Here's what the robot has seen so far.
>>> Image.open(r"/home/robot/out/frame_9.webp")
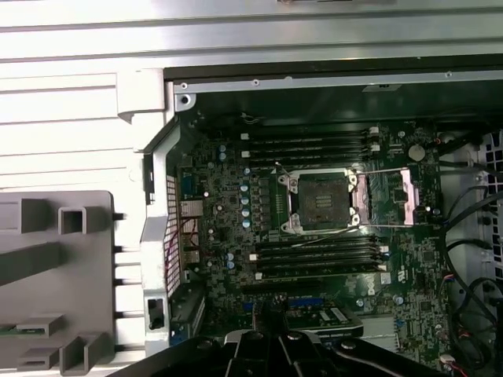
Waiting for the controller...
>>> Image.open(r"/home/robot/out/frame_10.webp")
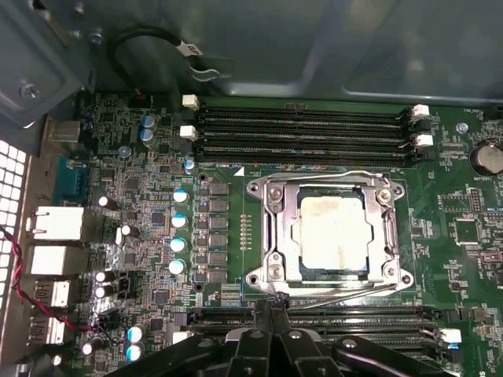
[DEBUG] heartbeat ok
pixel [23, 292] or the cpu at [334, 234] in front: pixel [23, 292]
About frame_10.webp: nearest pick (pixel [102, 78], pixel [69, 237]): pixel [69, 237]
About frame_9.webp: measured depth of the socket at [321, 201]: 36 centimetres
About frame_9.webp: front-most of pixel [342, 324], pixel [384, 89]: pixel [384, 89]
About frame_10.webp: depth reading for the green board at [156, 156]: 20 centimetres
